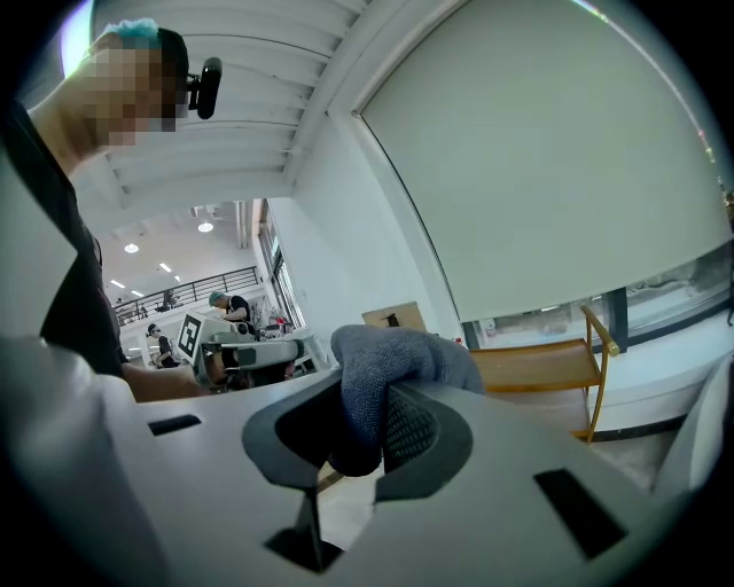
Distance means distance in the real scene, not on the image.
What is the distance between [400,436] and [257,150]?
2479 mm

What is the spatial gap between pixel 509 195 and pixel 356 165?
1.008 metres

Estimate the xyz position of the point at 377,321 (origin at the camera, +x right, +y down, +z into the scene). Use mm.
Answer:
(109, 268, 1367)

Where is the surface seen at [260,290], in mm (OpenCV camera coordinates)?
(-4656, 113, 7139)

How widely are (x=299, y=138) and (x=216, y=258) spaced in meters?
7.485

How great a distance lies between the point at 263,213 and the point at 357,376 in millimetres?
7156

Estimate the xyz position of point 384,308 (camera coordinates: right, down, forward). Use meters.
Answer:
(0.151, 0.154, 1.264)

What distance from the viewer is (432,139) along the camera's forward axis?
2.765ft

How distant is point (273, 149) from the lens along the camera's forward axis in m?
1.570

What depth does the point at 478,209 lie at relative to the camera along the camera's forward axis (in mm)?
787

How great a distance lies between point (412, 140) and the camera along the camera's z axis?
3.110 ft

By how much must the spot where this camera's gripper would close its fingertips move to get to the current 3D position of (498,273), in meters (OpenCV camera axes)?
(0.724, -0.132, 0.684)

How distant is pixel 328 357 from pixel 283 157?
2556 millimetres

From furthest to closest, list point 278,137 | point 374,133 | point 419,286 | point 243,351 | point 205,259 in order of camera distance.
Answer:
point 205,259 → point 278,137 → point 374,133 → point 419,286 → point 243,351

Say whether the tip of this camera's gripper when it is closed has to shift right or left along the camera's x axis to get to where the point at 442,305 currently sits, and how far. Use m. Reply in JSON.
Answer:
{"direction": "right", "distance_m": 0.471}

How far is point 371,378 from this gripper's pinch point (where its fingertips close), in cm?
2.6

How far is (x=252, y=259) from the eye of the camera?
720.7 cm

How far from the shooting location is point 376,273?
4.090ft

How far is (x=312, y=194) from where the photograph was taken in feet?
5.652

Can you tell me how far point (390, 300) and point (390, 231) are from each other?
0.478 m

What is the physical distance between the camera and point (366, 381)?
0.274ft

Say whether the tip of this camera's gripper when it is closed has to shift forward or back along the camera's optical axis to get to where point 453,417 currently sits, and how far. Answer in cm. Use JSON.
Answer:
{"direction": "back", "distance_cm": 5.1}

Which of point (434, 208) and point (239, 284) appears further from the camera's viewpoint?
point (239, 284)

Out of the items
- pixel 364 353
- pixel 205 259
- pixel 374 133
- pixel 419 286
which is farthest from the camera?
pixel 205 259

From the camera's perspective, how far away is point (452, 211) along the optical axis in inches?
35.83

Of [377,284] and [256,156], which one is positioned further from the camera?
[256,156]

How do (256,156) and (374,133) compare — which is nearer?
(374,133)
